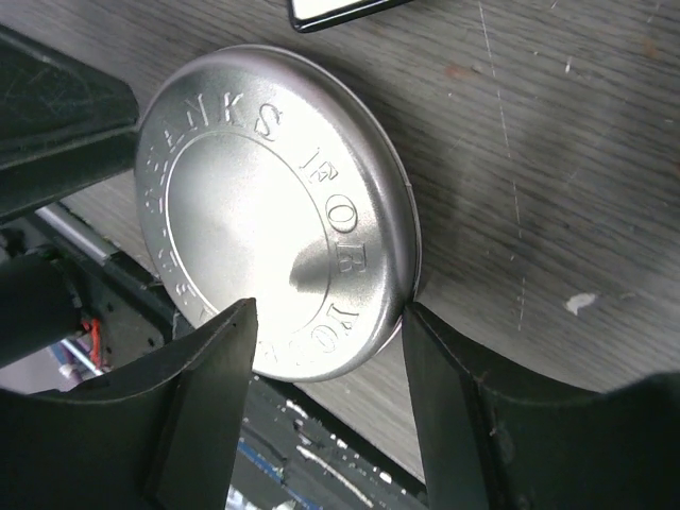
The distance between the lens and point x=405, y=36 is 13.3 cm.
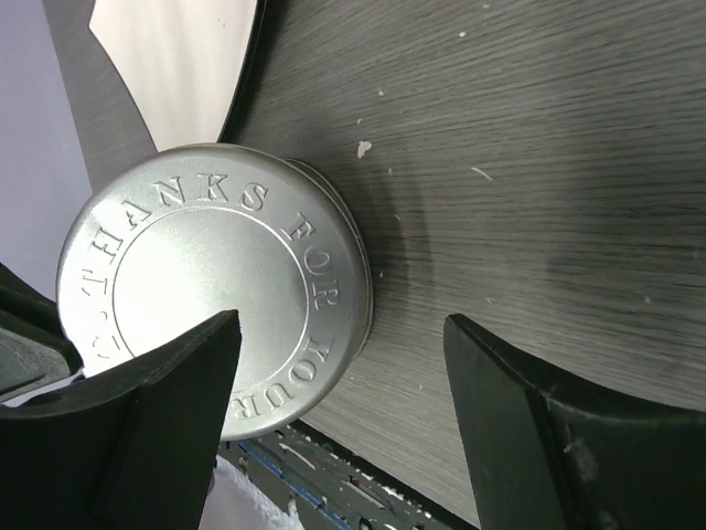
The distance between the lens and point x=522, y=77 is 14.5 cm.
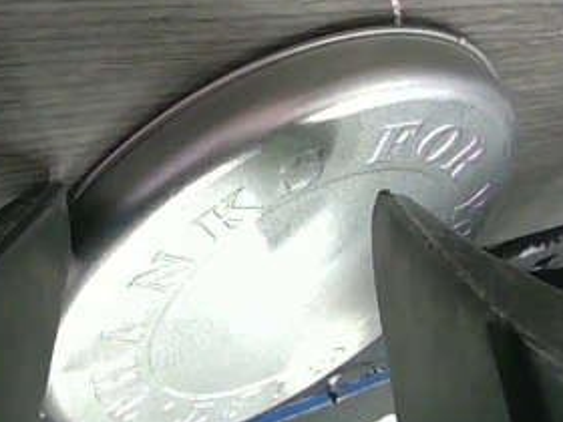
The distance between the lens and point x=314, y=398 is 30.3 cm.
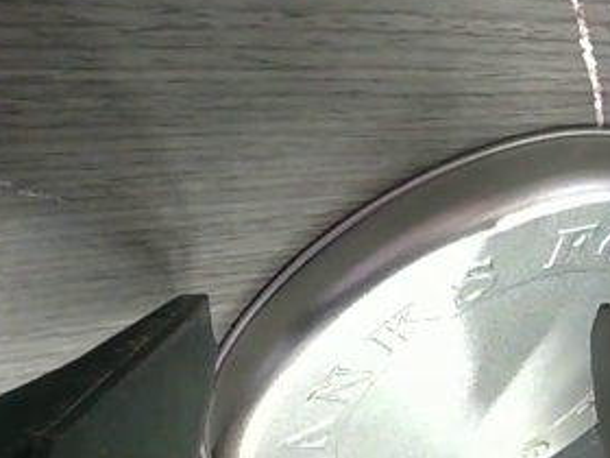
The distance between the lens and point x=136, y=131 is 12.9 cm.
